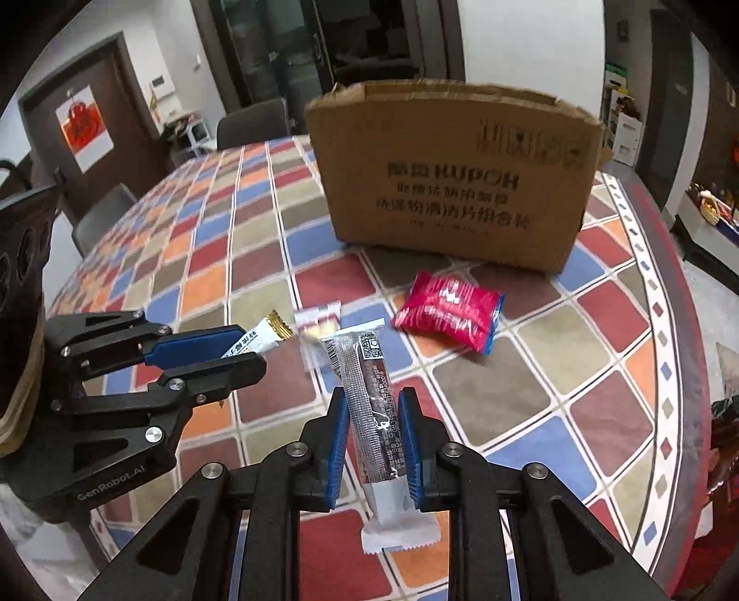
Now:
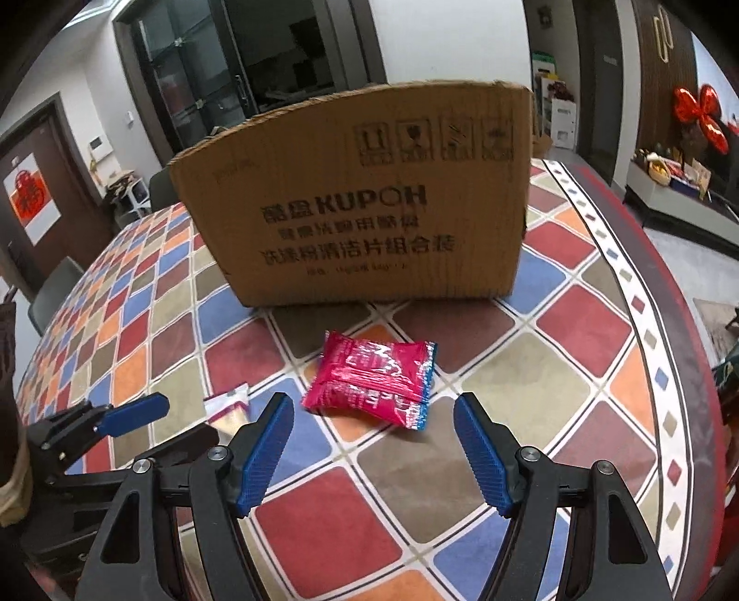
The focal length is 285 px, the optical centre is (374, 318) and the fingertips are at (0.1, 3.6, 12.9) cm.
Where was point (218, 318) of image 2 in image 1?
[307, 248]
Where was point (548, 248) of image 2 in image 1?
[594, 246]
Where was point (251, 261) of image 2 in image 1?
[362, 204]
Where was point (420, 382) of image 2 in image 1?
[490, 320]
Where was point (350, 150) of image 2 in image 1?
[471, 136]
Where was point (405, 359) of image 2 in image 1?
[481, 302]
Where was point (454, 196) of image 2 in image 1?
[537, 189]
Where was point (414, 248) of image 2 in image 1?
[499, 221]
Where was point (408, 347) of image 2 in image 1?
[484, 293]
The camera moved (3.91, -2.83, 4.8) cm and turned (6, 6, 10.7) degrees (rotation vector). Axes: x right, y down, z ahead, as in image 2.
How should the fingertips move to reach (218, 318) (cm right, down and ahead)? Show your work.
Match in image 1: (307, 248)
Lens distortion: too large to triangulate
Depth ≈ 25.1 cm
Right of the camera ≈ -15.3 cm
Down from the camera ≈ 0.0 cm
From the fingertips = (right, down, depth) − fingertips = (-15.3, 0.0, 25.1) − (0.1, 3.6, 12.9) = (-15.4, -3.6, 12.2) cm
If I closed now, would that point be between the fingertips? no
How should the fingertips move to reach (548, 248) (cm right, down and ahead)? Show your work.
Match in image 1: (594, 246)
Lens distortion: too large to triangulate
Depth ≈ 23.0 cm
Right of the camera ≈ 16.7 cm
Down from the camera ≈ -6.8 cm
From the fingertips = (right, down, depth) − fingertips = (16.7, -6.8, 23.0) − (0.1, 3.6, 12.9) = (16.6, -10.4, 10.1) cm
If I closed now, would that point be between the fingertips? no
